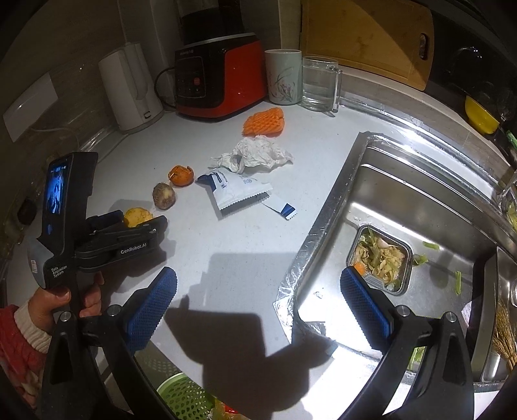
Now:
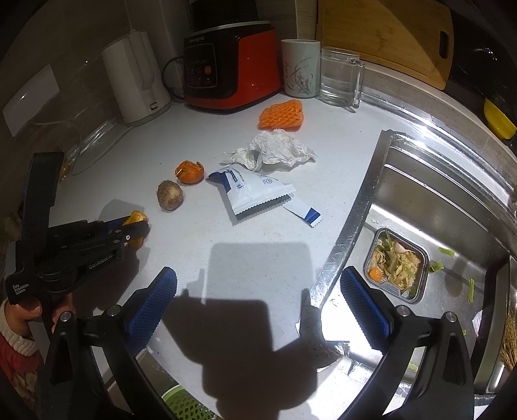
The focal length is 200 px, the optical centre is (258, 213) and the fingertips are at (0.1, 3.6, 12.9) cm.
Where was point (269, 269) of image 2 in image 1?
[249, 257]
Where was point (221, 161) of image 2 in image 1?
[209, 165]
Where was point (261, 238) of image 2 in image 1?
[243, 230]
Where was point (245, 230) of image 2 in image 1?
[229, 223]
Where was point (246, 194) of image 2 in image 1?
[229, 192]
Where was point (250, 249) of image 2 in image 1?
[234, 239]
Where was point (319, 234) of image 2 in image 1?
[294, 225]
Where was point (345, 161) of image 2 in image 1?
[321, 161]
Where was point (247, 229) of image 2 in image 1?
[231, 222]
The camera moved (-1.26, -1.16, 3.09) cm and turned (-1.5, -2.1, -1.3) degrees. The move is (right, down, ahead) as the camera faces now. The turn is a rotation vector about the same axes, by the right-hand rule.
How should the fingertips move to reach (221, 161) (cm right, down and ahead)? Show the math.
Match in image 1: (209, 165)
Lens distortion: small
Without the rotation = (209, 165) rotated by (1.5, 2.1, 1.3) degrees = (218, 159)
Parallax in x = 218 - 221 = -3 px, too small to triangulate
Depth by eye ≈ 27.5 cm
Right of the camera ≈ -5.3 cm
Down from the camera ≈ -7.3 cm
From the fingertips = (right, down, depth) - fingertips = (-5.3, -7.3, 27.5) - (0.1, 3.6, 12.9) = (-5.4, -10.9, 14.6) cm
Between the fingers? no
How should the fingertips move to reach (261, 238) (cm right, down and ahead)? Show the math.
Match in image 1: (243, 230)
Lens distortion: small
Without the rotation = (243, 230) rotated by (1.5, 2.1, 1.3) degrees = (250, 224)
Parallax in y = 224 - 238 = -14 px
Pixels from centre = 224 - 213 = 11 px
Depth = (focal length · move down - pixels from centre · move ahead) / parallax = (200 · (-1.16) - 11 · 3.09) / (-14) = (-232 - 33.99) / (-14) = -265.99 / (-14) = 19.0 cm
Right of the camera = (x - centre x) · depth / focal length = (261 - 258) · 19.0 / 200 = 0.3 cm
Down from the camera = (y - centre y) · depth / focal length = (238 - 213) · 19.0 / 200 = 2.4 cm
From the fingertips = (right, down, depth) - fingertips = (0.3, 2.4, 19.0) - (0.1, 3.6, 12.9) = (0.2, -1.2, 6.1) cm
Between the fingers? no
